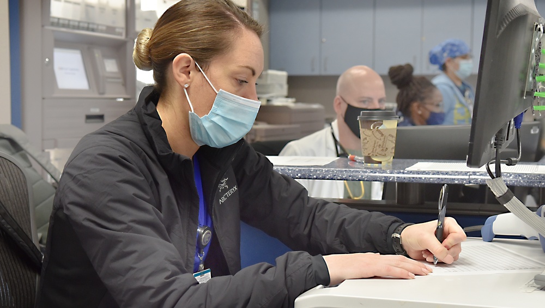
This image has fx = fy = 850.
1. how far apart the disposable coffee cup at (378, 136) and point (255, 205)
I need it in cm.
Around 28.4 cm.
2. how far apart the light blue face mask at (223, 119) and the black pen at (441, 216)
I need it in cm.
Around 40.5 cm.
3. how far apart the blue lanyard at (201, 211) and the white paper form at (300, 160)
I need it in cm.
Around 37.8 cm.
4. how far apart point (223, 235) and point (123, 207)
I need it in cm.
Around 27.5 cm.
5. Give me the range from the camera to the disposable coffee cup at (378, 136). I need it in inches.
About 64.8 in.
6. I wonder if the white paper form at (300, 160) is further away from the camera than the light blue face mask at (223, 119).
Yep.
